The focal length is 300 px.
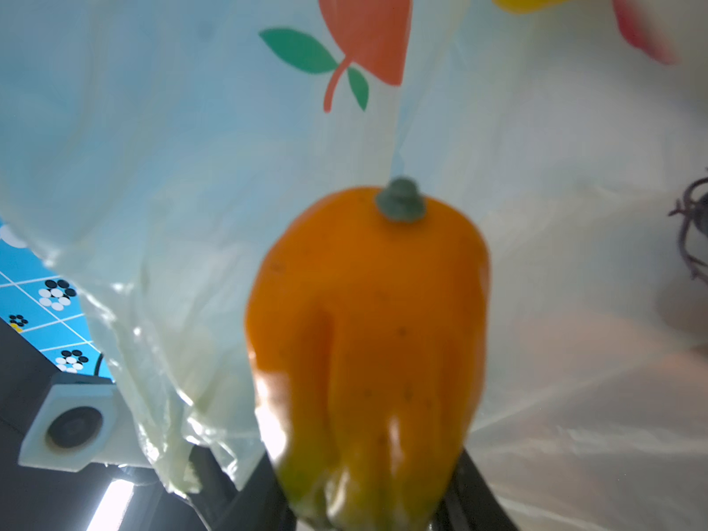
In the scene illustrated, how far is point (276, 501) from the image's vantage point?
0.214 ft

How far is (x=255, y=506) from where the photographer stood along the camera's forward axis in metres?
0.062

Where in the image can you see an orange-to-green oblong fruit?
(366, 344)

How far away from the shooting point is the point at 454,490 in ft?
0.219

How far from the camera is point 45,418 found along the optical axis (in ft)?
0.505

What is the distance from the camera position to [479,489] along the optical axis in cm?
6.5
